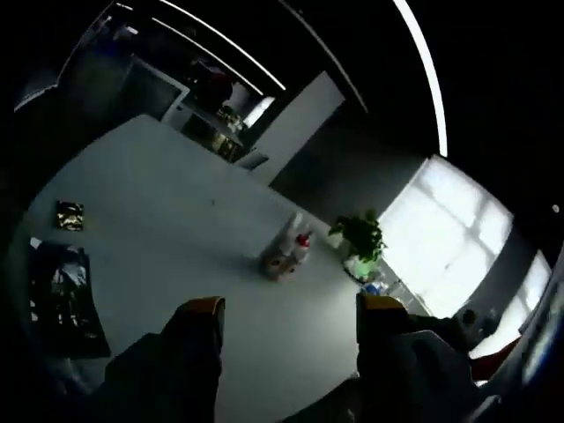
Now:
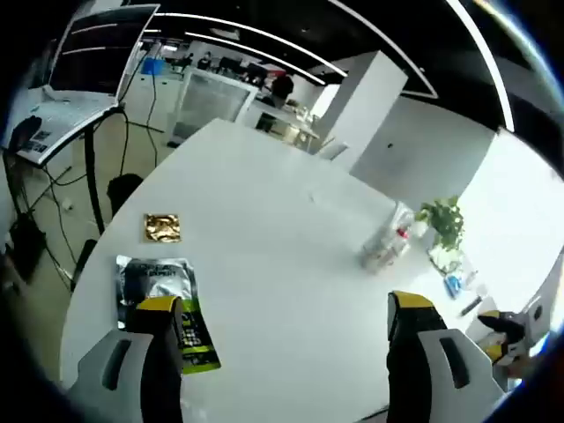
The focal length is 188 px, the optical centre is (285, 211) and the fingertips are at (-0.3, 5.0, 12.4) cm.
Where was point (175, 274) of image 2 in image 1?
[74, 260]
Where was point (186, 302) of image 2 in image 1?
[79, 288]
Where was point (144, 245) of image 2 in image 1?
[54, 230]
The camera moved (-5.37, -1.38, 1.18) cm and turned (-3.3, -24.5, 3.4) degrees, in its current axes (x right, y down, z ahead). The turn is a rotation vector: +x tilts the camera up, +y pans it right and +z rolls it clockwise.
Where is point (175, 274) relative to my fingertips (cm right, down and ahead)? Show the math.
Same point in image 1: (74, 260)
Lens distortion: too large to triangulate
Depth ≈ 21.2 cm
Right of the camera ≈ -14.9 cm
Down from the camera ≈ 8.5 cm
From the fingertips = (right, down, depth) - fingertips = (-14.9, 8.5, 21.2) - (-0.3, 5.0, 12.4) = (-14.6, 3.5, 8.8) cm
Between the fingers? no
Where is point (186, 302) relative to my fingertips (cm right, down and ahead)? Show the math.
Same point in image 1: (79, 288)
Lens distortion: too large to triangulate
Depth ≈ 18.9 cm
Right of the camera ≈ -12.3 cm
Down from the camera ≈ 11.4 cm
From the fingertips = (right, down, depth) - fingertips = (-12.3, 11.4, 18.9) - (-0.3, 5.0, 12.4) = (-12.0, 6.4, 6.5) cm
Between the fingers? no
